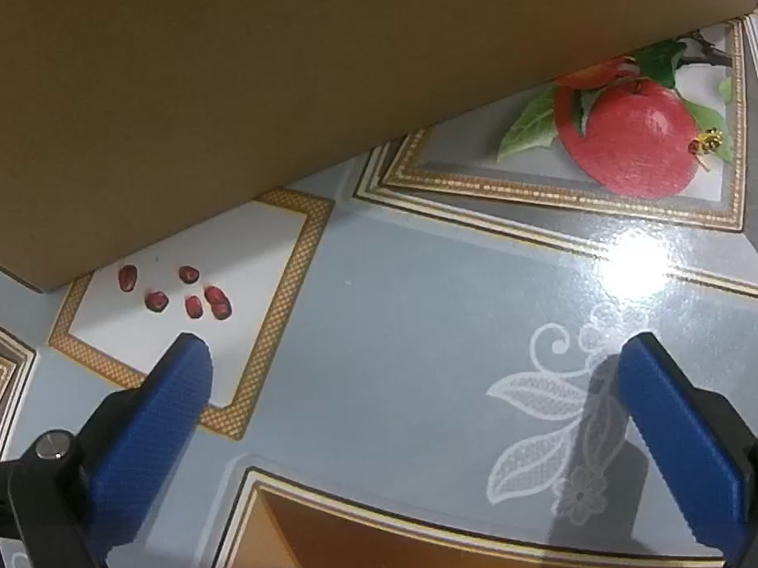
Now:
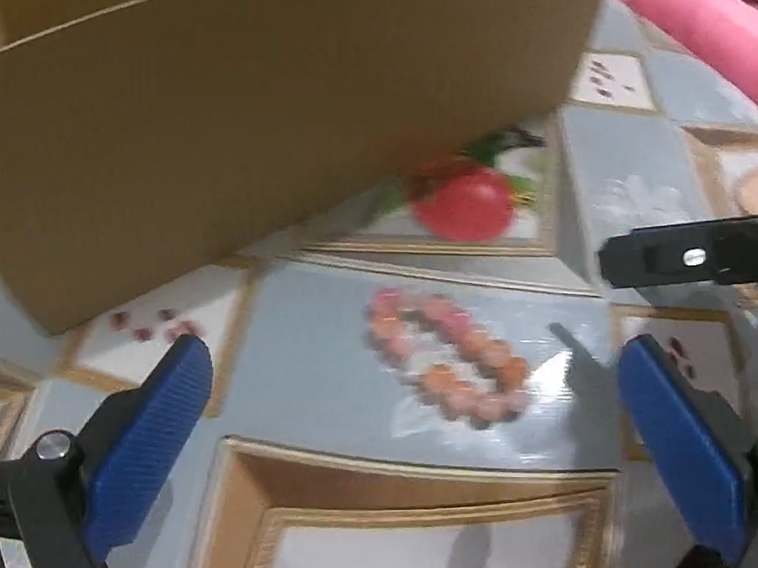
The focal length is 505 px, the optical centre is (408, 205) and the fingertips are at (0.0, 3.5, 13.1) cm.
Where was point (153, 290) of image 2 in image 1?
[176, 234]
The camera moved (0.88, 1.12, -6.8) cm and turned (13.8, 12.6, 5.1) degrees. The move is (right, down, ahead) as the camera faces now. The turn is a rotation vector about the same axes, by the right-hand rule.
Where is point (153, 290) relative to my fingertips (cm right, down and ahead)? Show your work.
Match in image 1: (176, 234)
Lens distortion: significant, but it mostly cancels in the depth
Corrected for the turn = (176, 234) rotated by (-13.8, -12.6, -5.1) degrees = (16, 405)
Shift in x = 16 - 153 = -137 px
Pixels from centre = 16 - 408 = -392 px
Depth = (focal length × move right - pixels from centre × move ahead) / shift = (505 × 0.88 - (-392) × (-6.8)) / (-137) = (444.4 - 2665.6) / (-137) = -2221.2 / (-137) = 16.2 cm
Right of the camera ≈ -9.1 cm
Down from the camera ≈ 3.1 cm
From the fingertips = (right, down, depth) - fingertips = (-9.1, 3.1, 16.2) - (0.0, 3.5, 13.1) = (-9.1, -0.4, 3.1) cm
Between the fingers? no
